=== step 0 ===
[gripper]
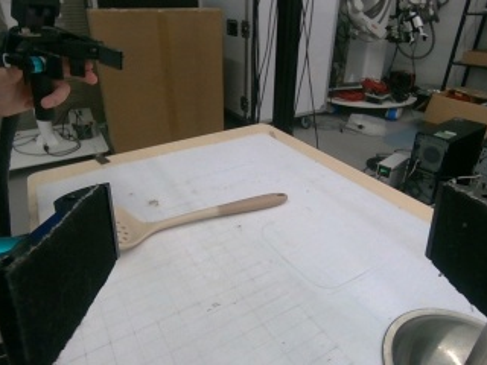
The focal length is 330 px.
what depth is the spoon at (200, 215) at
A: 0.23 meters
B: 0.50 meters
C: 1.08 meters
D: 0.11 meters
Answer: B
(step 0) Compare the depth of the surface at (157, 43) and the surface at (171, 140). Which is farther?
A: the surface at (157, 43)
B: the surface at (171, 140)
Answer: B
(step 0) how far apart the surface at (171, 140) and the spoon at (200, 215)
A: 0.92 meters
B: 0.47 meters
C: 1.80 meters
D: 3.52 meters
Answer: C
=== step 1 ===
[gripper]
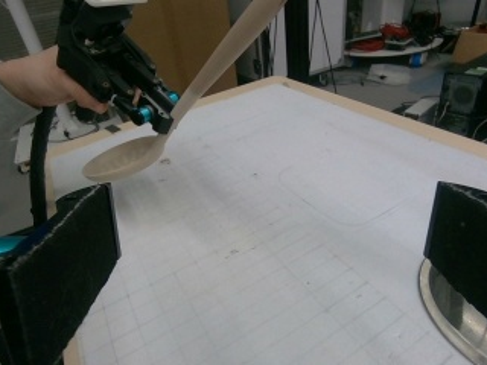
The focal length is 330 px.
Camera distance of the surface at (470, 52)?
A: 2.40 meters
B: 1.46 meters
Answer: A
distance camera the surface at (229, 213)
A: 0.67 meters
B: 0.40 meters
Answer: B
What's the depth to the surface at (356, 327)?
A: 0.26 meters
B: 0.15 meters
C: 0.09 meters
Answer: A
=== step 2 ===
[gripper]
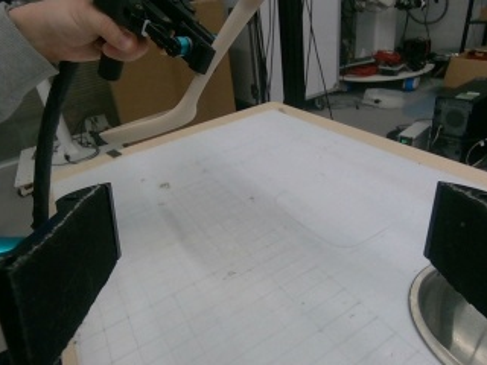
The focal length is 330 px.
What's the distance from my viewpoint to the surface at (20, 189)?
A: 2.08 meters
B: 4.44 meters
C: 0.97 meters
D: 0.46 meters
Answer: A
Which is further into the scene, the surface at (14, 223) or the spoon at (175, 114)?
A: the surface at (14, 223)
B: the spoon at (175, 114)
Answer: A
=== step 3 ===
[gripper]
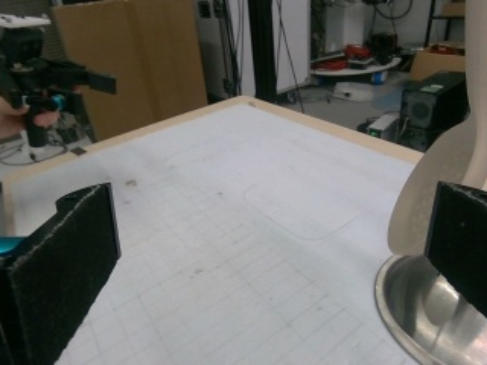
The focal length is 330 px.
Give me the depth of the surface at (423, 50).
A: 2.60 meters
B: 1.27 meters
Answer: A
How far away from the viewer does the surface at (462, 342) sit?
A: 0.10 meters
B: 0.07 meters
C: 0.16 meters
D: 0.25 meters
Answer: D
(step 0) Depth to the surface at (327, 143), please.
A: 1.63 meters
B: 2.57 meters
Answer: B
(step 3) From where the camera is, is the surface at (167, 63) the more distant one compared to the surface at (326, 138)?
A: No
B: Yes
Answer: B
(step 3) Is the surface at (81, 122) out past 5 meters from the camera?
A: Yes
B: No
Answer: B
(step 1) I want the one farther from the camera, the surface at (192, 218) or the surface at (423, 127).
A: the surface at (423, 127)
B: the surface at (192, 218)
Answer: A
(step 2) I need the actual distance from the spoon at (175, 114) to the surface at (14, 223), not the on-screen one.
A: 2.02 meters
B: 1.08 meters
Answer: A
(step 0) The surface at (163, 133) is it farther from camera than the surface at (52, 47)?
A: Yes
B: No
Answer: A
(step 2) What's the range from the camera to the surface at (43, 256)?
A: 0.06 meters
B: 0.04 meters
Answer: A
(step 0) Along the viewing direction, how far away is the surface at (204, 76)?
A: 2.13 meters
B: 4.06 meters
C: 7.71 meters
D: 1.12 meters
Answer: A
